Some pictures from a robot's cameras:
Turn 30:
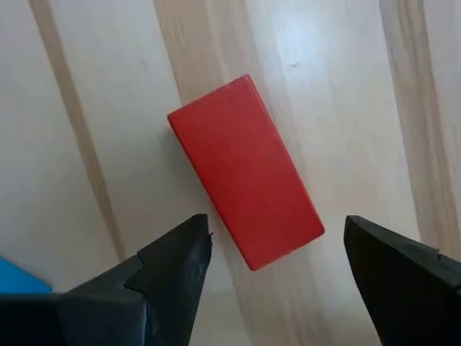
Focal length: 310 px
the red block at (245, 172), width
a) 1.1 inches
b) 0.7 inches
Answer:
a
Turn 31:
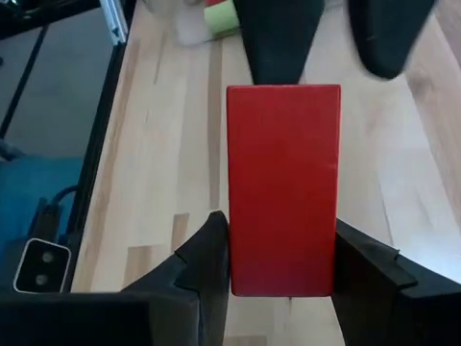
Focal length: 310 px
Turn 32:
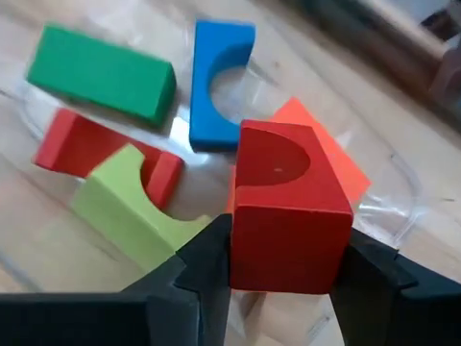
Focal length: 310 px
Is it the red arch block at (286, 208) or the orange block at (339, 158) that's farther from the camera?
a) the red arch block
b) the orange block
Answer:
b
